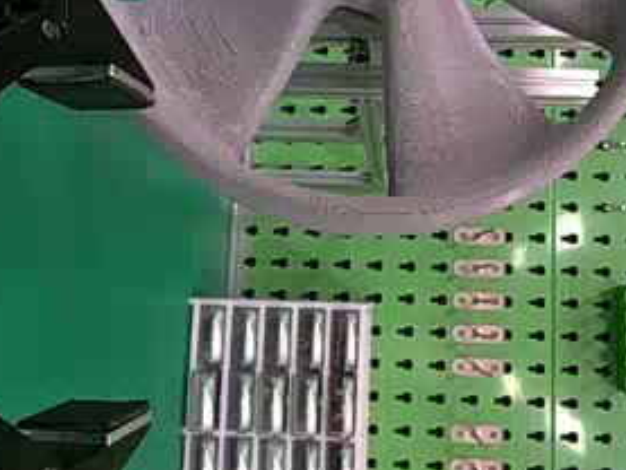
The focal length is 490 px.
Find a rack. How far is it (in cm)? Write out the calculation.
Pixel: (276, 432)
Edges: (186, 409), (365, 415)
Size in pixels = sqrt((365 - 186)^2 + (415 - 409)^2) = 179 px
Real size: about 21.7 cm
Distance from the camera = focal length * real size / size in pixels = 490 * 21.7 / 179 = 59.4 cm
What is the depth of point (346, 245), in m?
0.765
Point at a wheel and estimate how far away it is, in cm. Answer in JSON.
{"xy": [425, 100], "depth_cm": 23.3}
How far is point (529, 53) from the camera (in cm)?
78.4
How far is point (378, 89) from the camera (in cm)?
35.6
